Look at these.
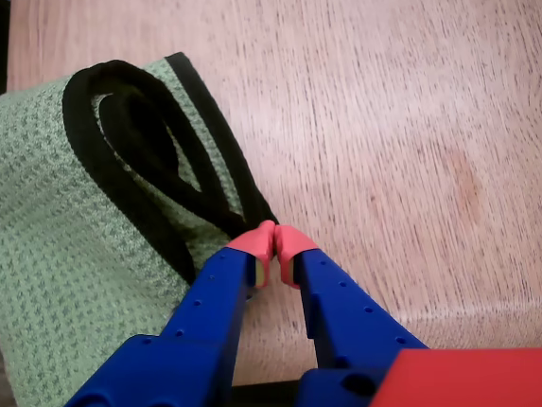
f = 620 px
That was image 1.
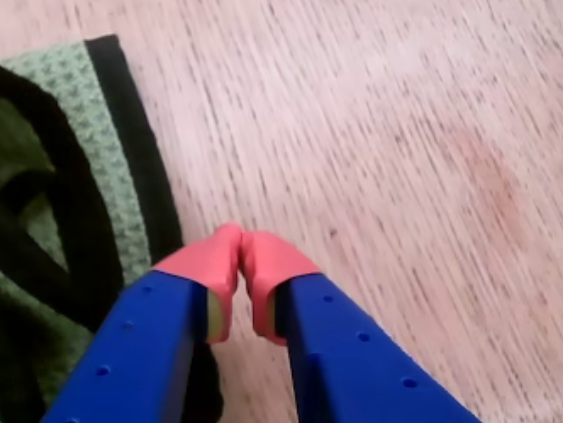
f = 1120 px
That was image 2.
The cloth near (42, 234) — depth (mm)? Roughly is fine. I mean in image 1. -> 203
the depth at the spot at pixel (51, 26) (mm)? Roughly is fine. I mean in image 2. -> 260
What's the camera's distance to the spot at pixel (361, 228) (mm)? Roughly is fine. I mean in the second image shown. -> 242
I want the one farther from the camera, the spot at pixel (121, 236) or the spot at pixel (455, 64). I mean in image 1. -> spot at pixel (455, 64)
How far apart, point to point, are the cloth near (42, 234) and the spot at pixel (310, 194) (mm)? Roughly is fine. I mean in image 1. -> 97
